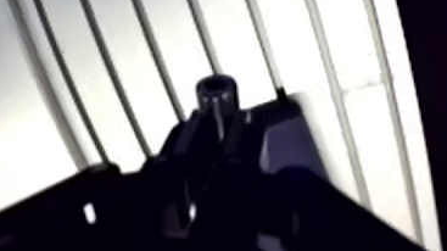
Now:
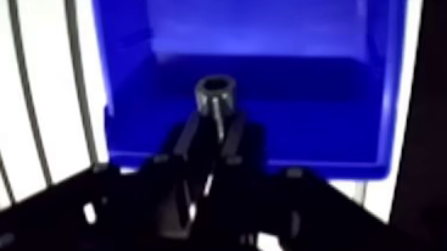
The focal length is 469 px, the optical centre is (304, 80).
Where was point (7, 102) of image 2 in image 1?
[64, 9]
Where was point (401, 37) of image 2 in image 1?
out of view
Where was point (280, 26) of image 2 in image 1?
out of view
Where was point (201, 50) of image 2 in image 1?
out of view
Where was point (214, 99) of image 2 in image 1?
moved
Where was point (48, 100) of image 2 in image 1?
out of view
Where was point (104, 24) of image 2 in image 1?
out of view
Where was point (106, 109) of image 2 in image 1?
out of view
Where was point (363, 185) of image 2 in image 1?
out of view
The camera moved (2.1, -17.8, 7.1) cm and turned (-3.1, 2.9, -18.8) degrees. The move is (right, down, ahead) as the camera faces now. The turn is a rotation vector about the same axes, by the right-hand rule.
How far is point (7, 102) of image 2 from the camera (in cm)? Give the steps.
Same point in image 1: (64, 9)
Lens distortion: too large to triangulate
Estimated depth ≈ 30.9 cm
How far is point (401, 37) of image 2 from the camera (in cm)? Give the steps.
Same point in image 1: out of view, so can't triangulate
Estimated depth ≈ 20.7 cm
